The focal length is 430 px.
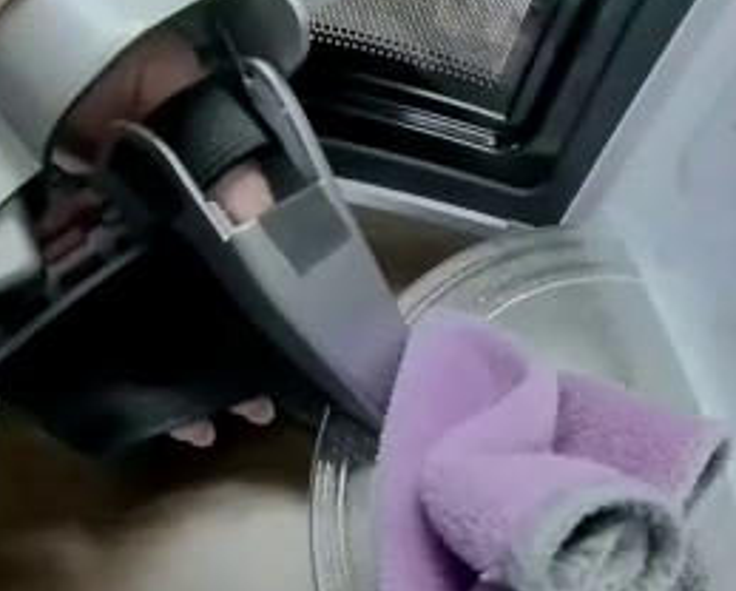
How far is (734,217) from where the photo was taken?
225 millimetres

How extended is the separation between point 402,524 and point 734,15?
0.233 m

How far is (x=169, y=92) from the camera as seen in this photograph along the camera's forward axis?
9.8cm

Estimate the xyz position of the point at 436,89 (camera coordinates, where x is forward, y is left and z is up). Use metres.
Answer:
(0.210, -0.030, 0.103)

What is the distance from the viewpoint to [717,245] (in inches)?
9.02

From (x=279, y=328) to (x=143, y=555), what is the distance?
0.110 meters

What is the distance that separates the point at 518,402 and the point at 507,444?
0.045ft

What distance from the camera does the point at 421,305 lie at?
0.167m

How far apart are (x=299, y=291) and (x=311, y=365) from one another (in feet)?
0.066

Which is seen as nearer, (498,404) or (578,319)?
(498,404)

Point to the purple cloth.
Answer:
(518, 475)

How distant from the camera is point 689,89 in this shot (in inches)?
6.38

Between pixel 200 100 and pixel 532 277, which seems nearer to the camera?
pixel 200 100

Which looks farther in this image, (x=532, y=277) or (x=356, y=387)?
(x=532, y=277)

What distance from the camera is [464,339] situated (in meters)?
0.122

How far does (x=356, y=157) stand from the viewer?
0.761ft

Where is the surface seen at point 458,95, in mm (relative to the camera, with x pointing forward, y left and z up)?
(210, -41, 101)

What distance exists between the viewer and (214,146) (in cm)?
10.1
